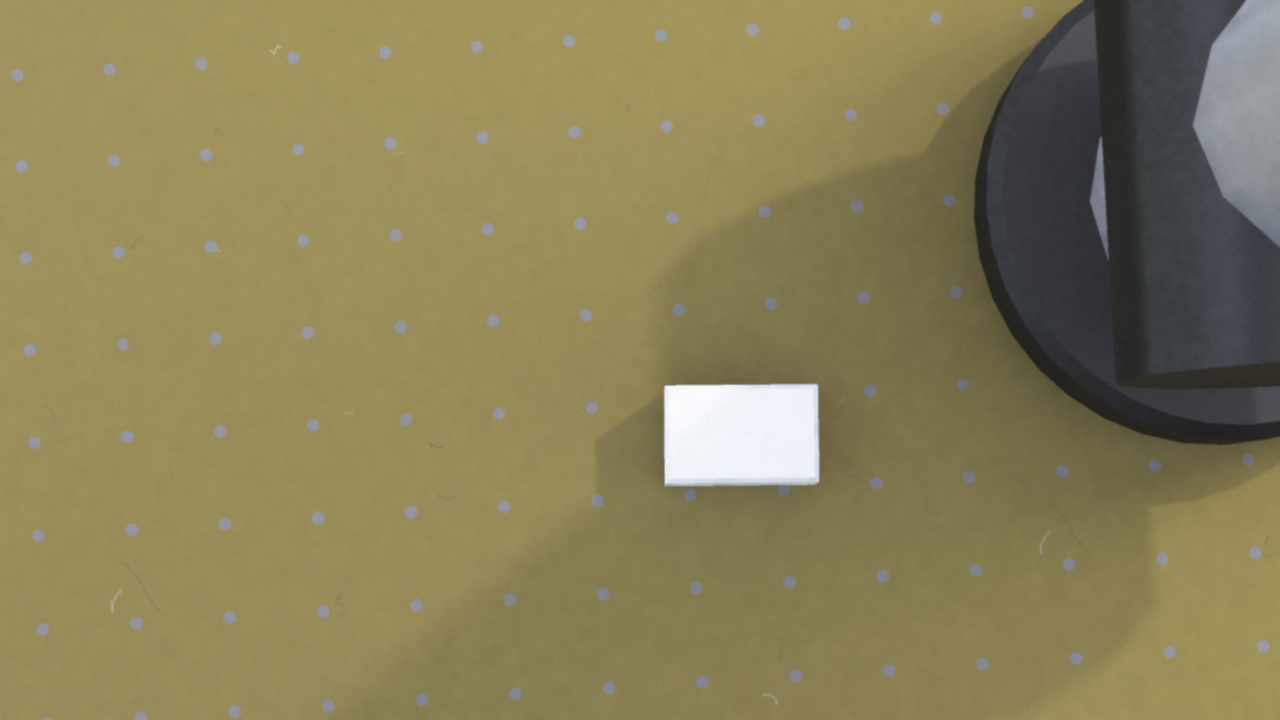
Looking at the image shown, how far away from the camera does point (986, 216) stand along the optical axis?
2.390 ft

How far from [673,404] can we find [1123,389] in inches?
4.72

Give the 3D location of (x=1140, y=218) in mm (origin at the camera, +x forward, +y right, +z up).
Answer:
(613, 114, 32)

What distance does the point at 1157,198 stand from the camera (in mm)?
608

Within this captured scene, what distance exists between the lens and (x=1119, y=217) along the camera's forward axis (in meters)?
0.625

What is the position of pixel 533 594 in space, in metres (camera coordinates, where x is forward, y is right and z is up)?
(0.749, -0.030, -0.065)

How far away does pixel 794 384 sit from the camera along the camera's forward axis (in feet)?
2.388

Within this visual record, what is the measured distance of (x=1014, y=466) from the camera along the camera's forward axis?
2.467ft

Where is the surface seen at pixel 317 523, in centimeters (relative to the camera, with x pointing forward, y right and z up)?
(75.1, -9.0, -4.5)

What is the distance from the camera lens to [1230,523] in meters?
0.751

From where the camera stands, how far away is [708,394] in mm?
726

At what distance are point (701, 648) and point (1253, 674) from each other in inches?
6.02

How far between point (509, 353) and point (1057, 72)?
6.66 inches

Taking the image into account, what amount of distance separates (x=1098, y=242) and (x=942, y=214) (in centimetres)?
5.3

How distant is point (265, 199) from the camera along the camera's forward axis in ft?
2.486

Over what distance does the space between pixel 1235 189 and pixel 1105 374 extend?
0.141m

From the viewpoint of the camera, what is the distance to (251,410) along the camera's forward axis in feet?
2.471
